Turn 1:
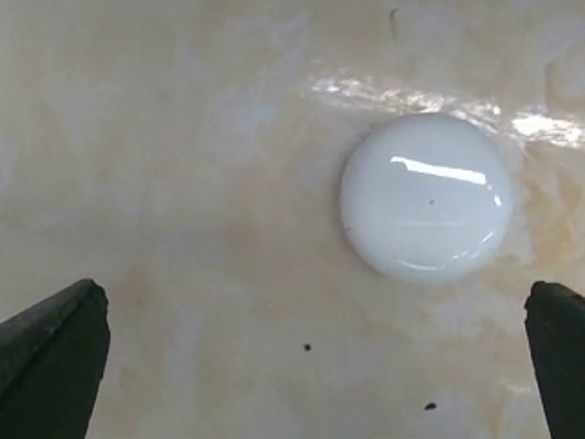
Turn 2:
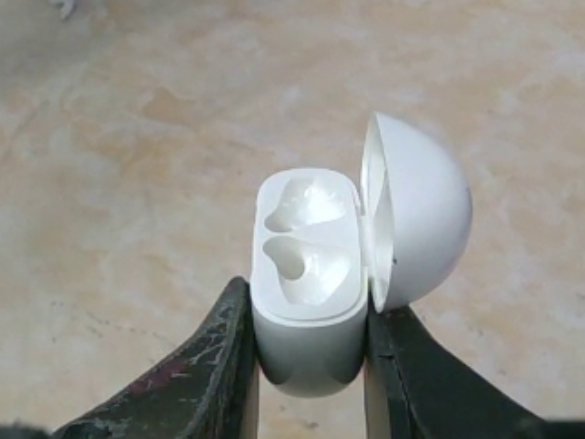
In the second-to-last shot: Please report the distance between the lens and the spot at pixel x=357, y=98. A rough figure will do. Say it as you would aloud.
Eight inches.
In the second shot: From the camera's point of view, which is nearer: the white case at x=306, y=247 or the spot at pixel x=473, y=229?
The white case at x=306, y=247.
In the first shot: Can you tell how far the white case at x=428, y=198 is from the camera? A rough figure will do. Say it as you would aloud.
Eight inches.
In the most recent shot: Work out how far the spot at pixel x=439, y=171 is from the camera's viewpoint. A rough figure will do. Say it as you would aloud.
Five inches.
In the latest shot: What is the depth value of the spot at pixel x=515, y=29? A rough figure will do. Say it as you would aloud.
Nineteen inches.
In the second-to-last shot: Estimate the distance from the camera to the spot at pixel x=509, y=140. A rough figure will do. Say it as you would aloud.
Eight inches.
